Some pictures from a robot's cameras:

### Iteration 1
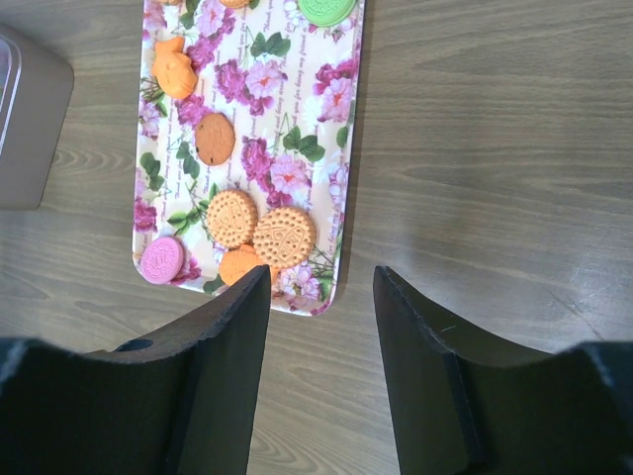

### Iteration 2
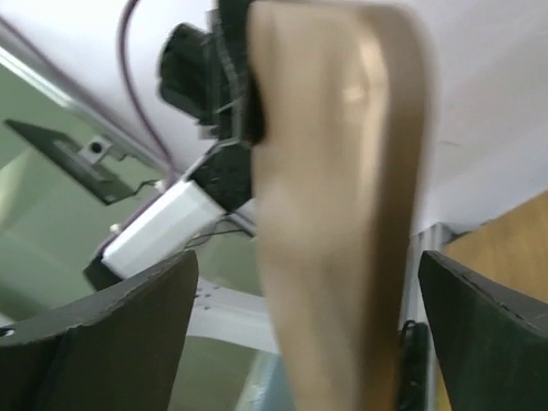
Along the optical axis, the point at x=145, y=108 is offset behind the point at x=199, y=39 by 408mm.
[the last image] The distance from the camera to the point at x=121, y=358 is 99mm.
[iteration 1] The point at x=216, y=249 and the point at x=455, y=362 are 297mm apart.
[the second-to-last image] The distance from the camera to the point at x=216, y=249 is 339mm.
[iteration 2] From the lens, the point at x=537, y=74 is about 547mm away.
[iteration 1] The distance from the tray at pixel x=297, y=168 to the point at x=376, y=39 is 107mm.
